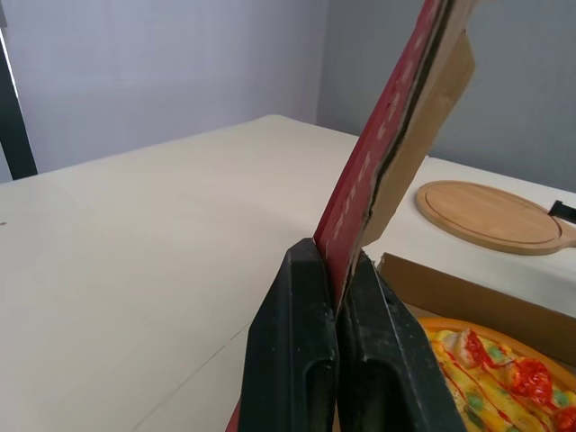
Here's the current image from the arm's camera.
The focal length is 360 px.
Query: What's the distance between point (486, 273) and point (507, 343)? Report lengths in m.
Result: They're about 0.134 meters apart.
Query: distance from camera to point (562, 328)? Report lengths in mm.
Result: 273 millimeters.
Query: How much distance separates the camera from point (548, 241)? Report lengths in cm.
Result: 43.8 centimeters.
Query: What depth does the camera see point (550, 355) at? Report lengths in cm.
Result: Roughly 28.2 centimeters.
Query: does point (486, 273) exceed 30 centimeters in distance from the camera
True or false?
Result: True.
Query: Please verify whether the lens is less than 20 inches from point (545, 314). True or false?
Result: True.
